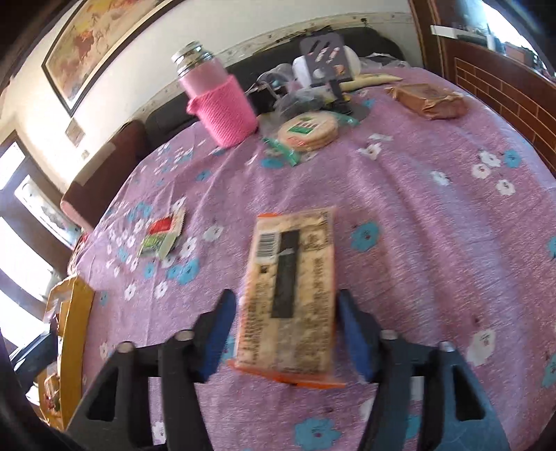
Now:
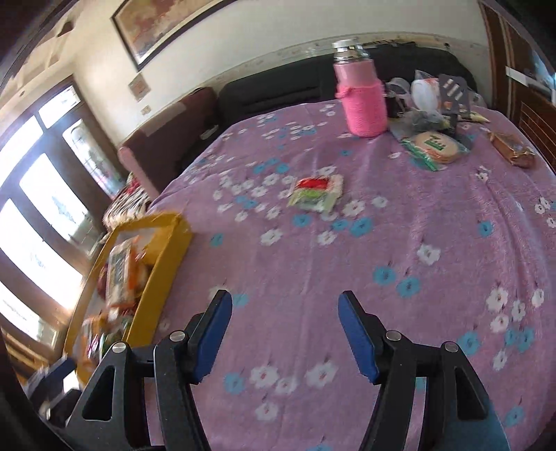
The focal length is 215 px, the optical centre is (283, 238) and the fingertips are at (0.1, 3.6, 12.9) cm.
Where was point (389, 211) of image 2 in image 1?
[221, 243]
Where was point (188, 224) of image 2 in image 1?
[89, 285]
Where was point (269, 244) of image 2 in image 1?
[128, 300]
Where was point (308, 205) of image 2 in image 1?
[151, 253]
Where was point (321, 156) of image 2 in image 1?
[176, 188]
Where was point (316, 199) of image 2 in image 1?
[153, 246]
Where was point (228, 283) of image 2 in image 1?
[106, 343]
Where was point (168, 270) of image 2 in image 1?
[76, 333]
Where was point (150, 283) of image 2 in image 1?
[62, 347]
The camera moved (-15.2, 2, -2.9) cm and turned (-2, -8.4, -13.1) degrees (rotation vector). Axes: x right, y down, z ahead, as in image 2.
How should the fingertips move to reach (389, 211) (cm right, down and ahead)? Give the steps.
Match in image 1: (221, 243)
Lens distortion: too large to triangulate
Depth by eye ≈ 22.7 cm
Right of the camera ≈ 12.4 cm
Down from the camera ≈ -3.2 cm
From the fingertips = (right, down, depth) - fingertips = (12.4, -3.2, 22.7) - (0.1, 3.6, 12.9) = (12.3, -6.8, 9.8) cm
Is that point where the fingertips would close? no
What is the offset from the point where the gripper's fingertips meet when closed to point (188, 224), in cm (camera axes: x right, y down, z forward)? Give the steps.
Match in image 1: (89, 285)
Lens distortion: too large to triangulate
Depth by eye ≈ 31.1 cm
Right of the camera ≈ -14.9 cm
Down from the camera ≈ -2.1 cm
From the fingertips = (right, down, depth) - fingertips = (-14.9, -2.1, 31.1) - (0.1, 3.6, 12.9) = (-15.0, -5.7, 18.2) cm
Is that point where the fingertips would close? no
